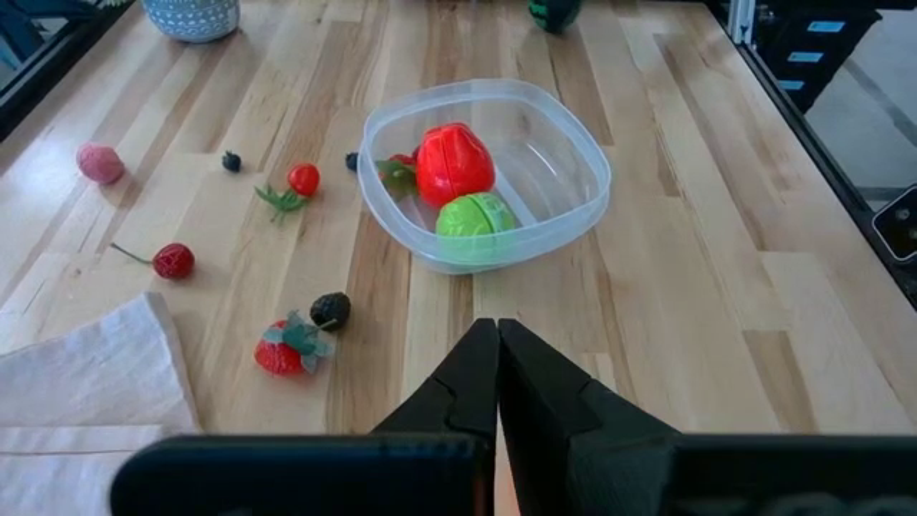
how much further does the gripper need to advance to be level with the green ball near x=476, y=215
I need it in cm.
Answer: Estimated 19.8cm.
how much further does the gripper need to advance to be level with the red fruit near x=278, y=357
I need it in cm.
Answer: Estimated 14.1cm.
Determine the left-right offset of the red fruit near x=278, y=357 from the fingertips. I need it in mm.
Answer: I'd say 119mm left.
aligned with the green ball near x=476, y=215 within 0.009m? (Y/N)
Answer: N
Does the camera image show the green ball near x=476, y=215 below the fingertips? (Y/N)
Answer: N.
